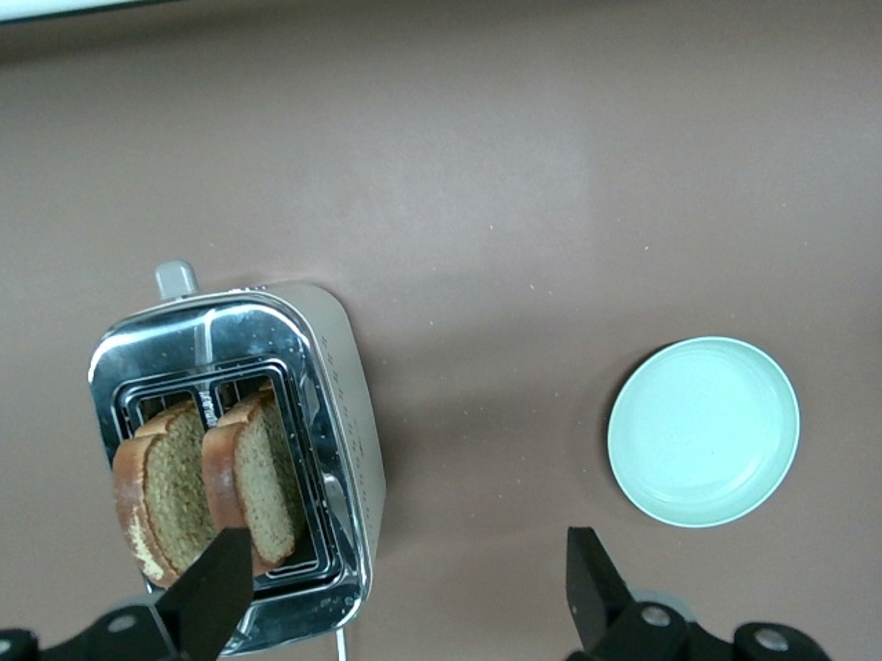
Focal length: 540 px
- Vector, fingertips to the bread slice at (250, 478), camera axes x right, y up, z forward, m.
= (-0.110, -0.025, 0.163)
- Output the position of the toaster minus the position of the fingertips, along camera axes x right, y up, z forward, in m.
= (-0.140, 0.053, 0.175)
